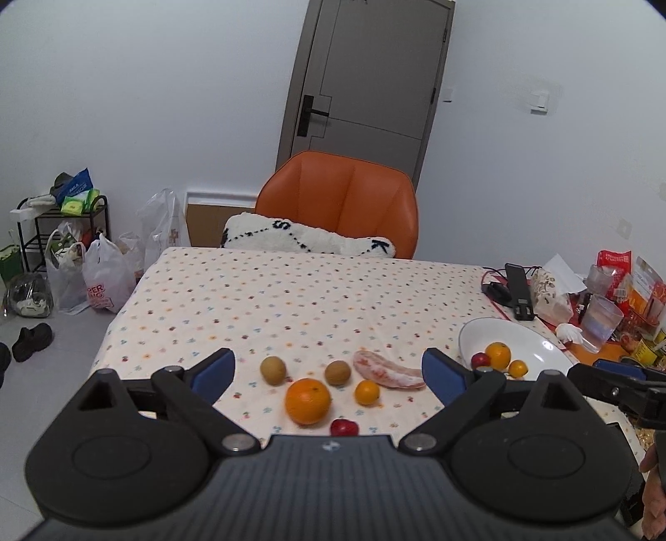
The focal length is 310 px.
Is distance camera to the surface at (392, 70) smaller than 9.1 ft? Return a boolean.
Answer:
True
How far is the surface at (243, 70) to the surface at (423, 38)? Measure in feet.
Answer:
3.6 ft
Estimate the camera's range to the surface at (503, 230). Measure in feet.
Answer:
4.0 ft
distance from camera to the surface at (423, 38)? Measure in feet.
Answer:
4.7 ft
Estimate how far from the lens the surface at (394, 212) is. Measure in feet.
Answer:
2.8 ft
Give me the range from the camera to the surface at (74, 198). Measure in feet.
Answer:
4.1 ft
